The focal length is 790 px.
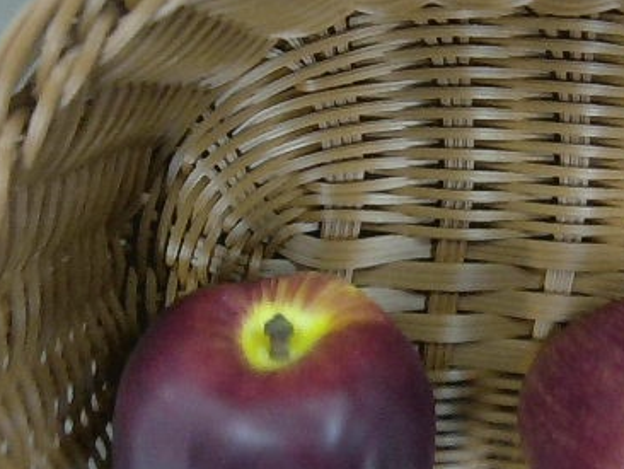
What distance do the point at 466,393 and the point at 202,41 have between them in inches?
5.26

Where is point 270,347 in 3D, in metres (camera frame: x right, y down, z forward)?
(-0.010, 0.026, 0.185)

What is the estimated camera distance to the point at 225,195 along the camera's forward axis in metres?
0.22

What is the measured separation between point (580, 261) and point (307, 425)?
0.10 metres

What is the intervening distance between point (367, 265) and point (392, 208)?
0.059ft

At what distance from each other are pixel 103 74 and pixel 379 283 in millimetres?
106

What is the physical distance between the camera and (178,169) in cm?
21.6

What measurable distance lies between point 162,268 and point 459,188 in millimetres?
87

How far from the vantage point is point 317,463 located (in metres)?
0.17

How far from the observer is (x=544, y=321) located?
0.24 m

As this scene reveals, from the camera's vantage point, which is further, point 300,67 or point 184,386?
point 300,67

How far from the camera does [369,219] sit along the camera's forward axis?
8.76 inches

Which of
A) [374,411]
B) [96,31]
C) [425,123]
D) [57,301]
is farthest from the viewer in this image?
[425,123]

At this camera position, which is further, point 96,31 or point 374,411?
point 374,411

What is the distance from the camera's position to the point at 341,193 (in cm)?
22.0

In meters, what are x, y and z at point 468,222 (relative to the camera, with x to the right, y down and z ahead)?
(0.045, -0.003, 0.227)

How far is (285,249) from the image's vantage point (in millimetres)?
227

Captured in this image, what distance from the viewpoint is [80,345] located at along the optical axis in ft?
0.69

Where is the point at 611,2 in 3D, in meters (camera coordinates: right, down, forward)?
(0.079, -0.061, 0.207)

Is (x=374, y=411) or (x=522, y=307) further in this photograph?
(x=522, y=307)

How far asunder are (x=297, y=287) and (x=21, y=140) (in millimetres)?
76

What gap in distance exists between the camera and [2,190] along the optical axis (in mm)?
154

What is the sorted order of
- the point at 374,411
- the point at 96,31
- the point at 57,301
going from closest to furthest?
1. the point at 96,31
2. the point at 374,411
3. the point at 57,301
